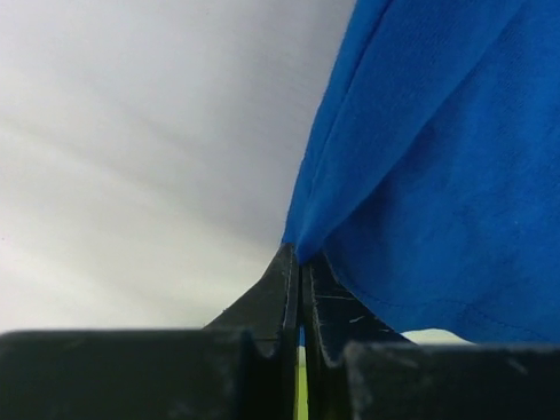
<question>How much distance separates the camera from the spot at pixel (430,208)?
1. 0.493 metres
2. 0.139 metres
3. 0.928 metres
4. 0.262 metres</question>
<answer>2</answer>
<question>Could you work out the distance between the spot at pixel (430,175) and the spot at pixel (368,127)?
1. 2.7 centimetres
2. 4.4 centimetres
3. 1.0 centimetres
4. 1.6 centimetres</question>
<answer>1</answer>
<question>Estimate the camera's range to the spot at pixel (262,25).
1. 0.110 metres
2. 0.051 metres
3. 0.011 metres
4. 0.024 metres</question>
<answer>1</answer>
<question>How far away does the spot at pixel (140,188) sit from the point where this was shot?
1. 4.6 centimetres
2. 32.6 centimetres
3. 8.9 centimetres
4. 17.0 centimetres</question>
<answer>4</answer>
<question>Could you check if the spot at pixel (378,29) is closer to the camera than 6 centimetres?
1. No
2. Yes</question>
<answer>1</answer>
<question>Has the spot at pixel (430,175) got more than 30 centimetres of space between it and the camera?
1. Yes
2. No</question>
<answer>2</answer>
